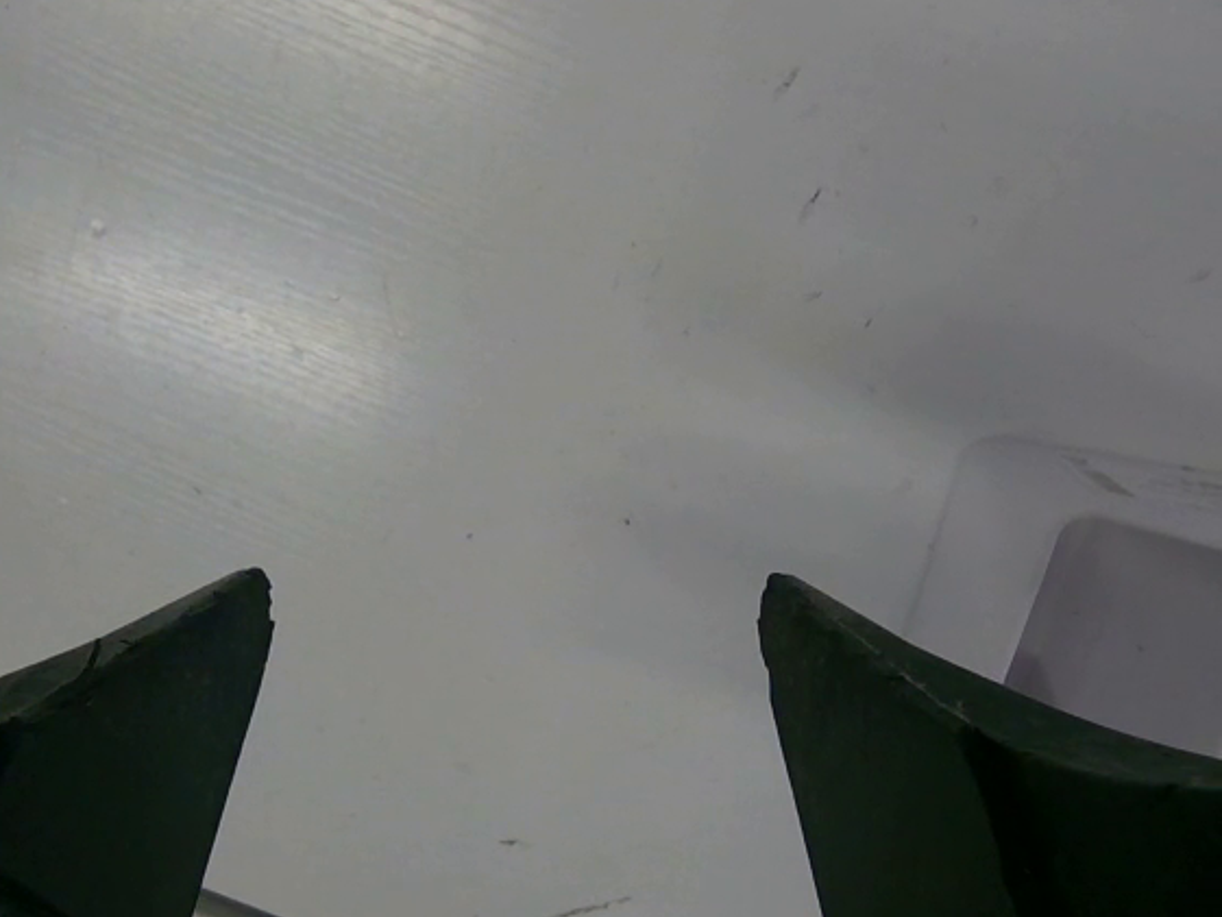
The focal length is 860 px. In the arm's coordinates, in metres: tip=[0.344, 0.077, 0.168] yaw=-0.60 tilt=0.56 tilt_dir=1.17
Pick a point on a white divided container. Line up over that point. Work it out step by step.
White divided container: pixel (1122, 523)
Where the gripper would land: (586, 396)
Offset right in the picture ≈ 0.143 m
Offset up in the picture ≈ -0.012 m
Picture right, in the arm's axes = (cos(yaw), sin(yaw)) = (cos(-0.60), sin(-0.60)) = (0.825, -0.565)
Picture up, in the arm's axes = (-sin(yaw), cos(yaw)) = (0.565, 0.825)
Move = offset right × picture right + offset up × picture up = 0.143 × (0.825, -0.565) + (-0.012) × (0.565, 0.825) = (0.111, -0.091) m
Target = tip + move = (0.344, 0.077) + (0.111, -0.091) = (0.455, -0.014) m
Distance to move = √(0.111² + (-0.091)²) = 0.144 m
Lined up before moving (within 0.02 m)? 0.144 ≥ 0.02, so no
